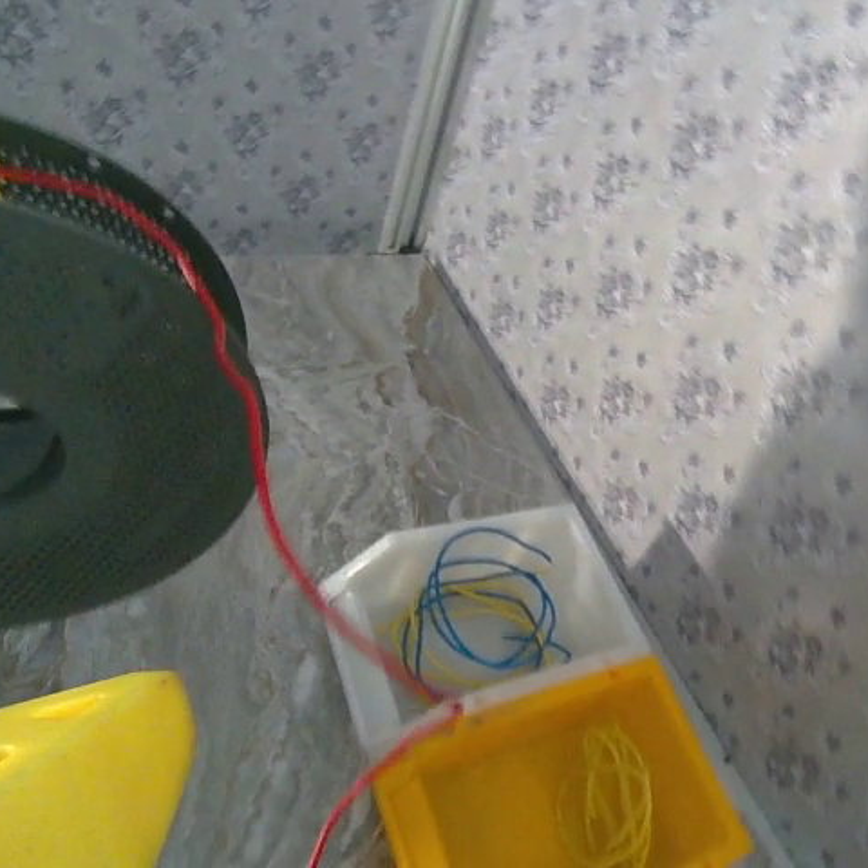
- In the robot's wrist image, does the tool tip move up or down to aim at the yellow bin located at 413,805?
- down
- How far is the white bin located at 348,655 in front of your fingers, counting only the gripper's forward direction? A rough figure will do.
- 26 cm
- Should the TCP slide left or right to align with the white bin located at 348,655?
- left
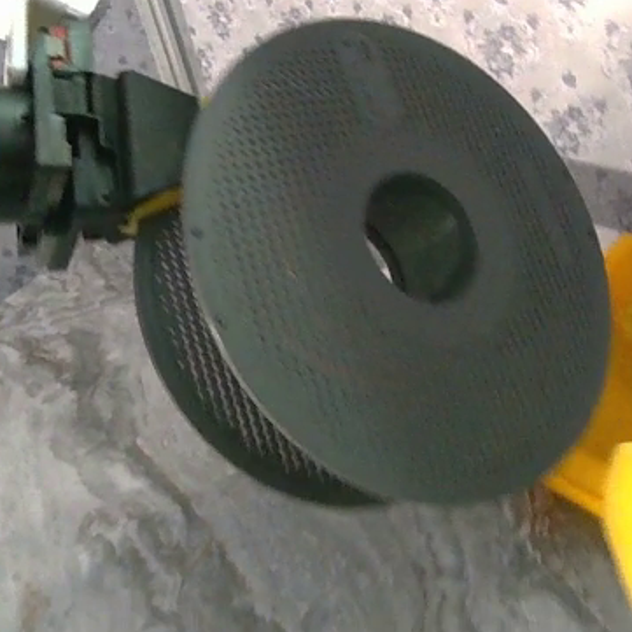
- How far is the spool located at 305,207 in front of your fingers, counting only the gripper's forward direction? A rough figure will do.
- 15 cm
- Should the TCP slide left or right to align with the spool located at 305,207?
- right
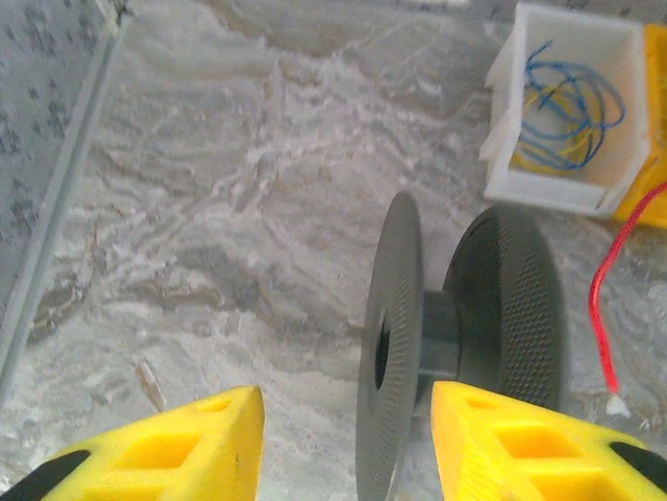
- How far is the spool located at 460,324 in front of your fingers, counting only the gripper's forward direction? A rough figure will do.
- 14 cm
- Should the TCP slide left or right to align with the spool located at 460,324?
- right
